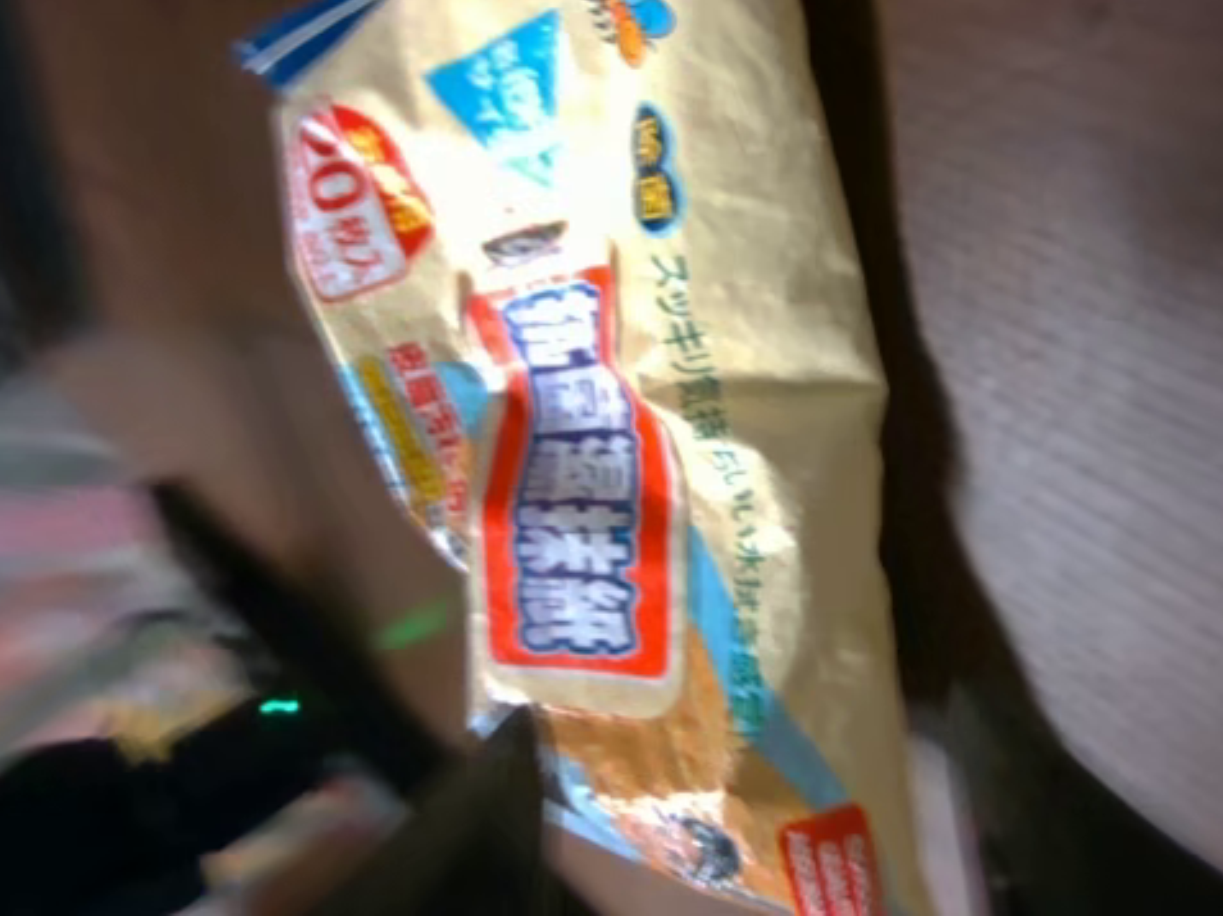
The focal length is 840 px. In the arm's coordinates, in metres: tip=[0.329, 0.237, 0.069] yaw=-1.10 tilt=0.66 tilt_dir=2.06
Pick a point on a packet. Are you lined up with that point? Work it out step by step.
Packet: at (575, 262)
Going straight down, the gripper lands at: (998, 495)
Offset right in the picture ≈ -0.074 m
Offset up in the picture ≈ 0.038 m
Picture right, in the arm's axes = (cos(yaw), sin(yaw)) = (cos(-1.10), sin(-1.10)) = (0.454, -0.891)
Picture up, in the arm's axes = (-sin(yaw), cos(yaw)) = (0.891, 0.454)
Move = offset right · picture right + offset up · picture up = -0.074 · (0.454, -0.891) + 0.038 · (0.891, 0.454) = (0.000, 0.083) m
Target = tip + move = (0.329, 0.237) + (0.000, 0.083) = (0.329, 0.320) m
Distance to move = √(0.000² + 0.083²) = 0.083 m
Lined up (within 0.02 m)? 0.083 ≥ 0.02, so no
